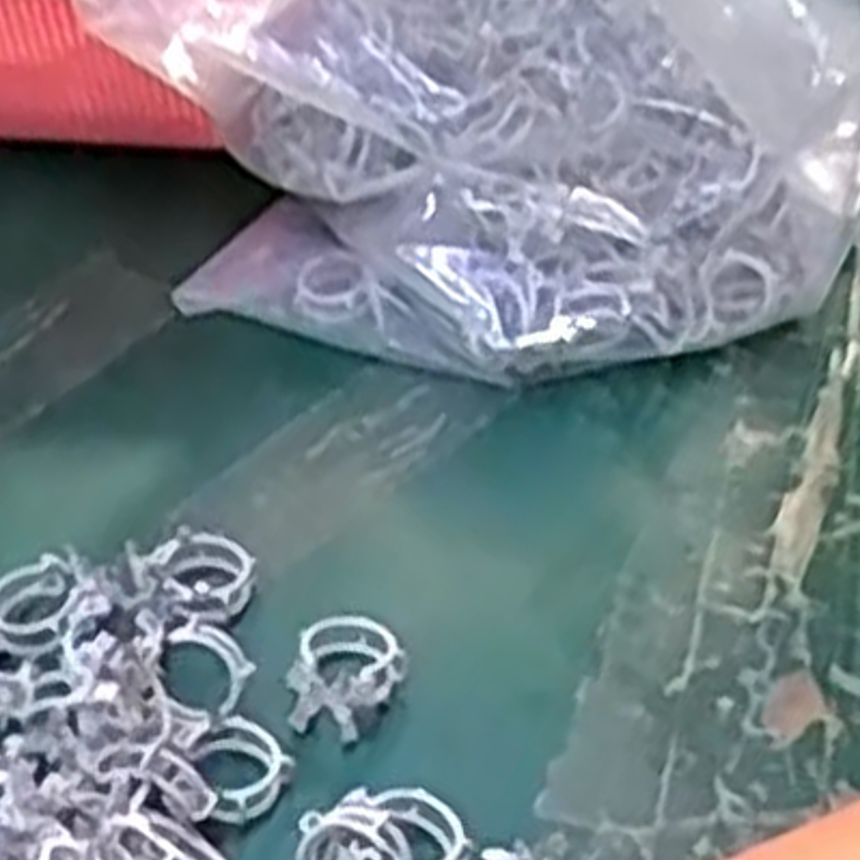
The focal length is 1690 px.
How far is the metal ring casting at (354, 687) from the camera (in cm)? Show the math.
Endpoints: (348, 614), (348, 745)
Actual span ~ 3.2 cm
Span in pixels = 745 - 614 = 131 px
Distance from the camera = focal length * actual span / span in pixels = 1690 * 3.2 / 131 = 41.3 cm
